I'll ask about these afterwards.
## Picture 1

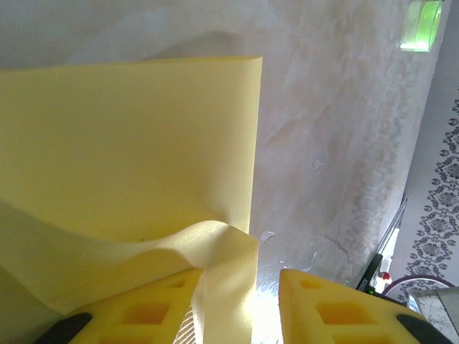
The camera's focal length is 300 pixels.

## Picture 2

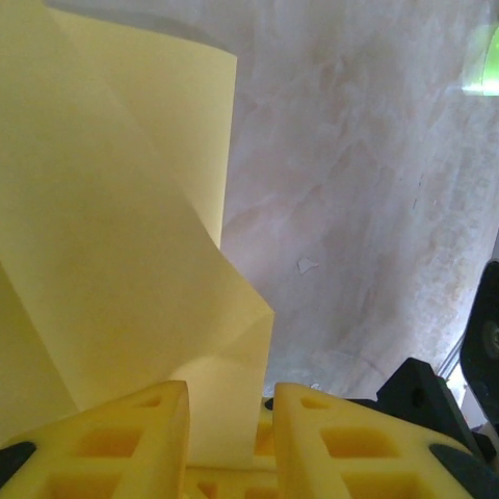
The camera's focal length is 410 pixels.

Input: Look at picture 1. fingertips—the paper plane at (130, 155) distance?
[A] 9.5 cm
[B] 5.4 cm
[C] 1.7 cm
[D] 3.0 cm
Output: B
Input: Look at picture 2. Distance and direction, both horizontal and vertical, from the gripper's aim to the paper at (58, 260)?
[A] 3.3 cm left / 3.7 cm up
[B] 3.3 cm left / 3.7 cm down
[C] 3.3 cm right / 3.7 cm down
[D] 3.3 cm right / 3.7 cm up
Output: A
